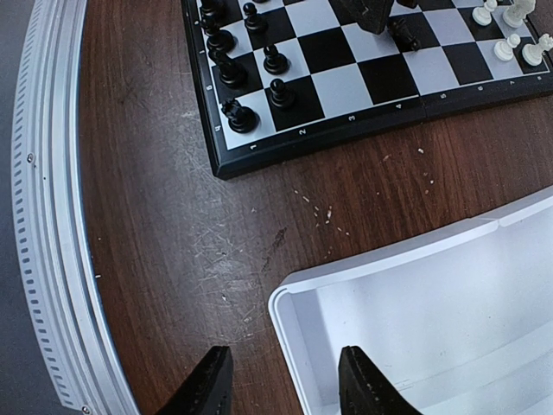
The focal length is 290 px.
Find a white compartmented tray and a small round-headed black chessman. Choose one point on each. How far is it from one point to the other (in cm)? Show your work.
White compartmented tray: pixel (448, 306), depth ≈ 16.7 cm
Small round-headed black chessman: pixel (281, 97), depth ≈ 17.2 cm
Gap across the image ≈ 17.4 cm
Depth gap = 17.2 − 16.7 = 0.5 cm
Total distance = √(gap across the image² + depth gap²) = √(17.4² + 0.5²) = 17.4 cm
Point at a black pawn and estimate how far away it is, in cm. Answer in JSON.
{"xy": [275, 64], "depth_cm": 17.3}
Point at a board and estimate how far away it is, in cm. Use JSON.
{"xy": [359, 86], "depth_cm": 17.0}
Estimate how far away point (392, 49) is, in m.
0.17
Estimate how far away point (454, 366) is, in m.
0.16
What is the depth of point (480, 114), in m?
0.17
